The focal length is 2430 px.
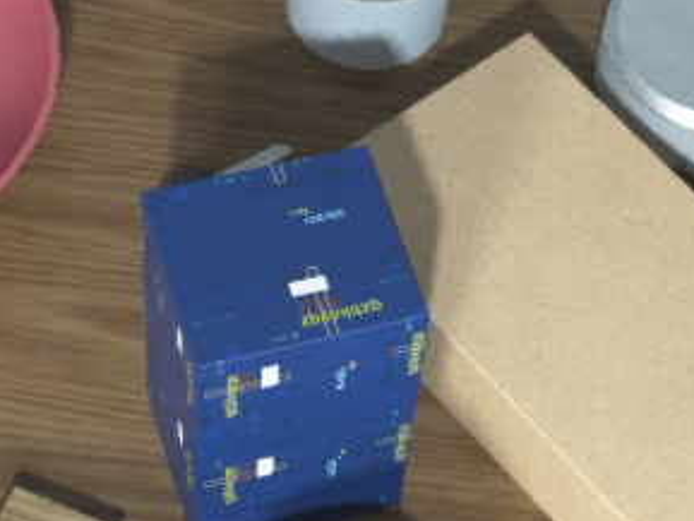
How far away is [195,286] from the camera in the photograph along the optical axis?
704mm

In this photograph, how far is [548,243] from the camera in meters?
0.82

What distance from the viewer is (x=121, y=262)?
2.796ft

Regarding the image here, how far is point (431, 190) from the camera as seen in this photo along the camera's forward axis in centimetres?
82.5

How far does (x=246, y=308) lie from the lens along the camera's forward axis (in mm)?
701

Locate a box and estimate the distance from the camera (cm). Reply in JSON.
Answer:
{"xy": [282, 346], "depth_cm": 69.5}

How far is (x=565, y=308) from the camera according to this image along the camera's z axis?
0.80 m

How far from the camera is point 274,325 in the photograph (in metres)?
0.70
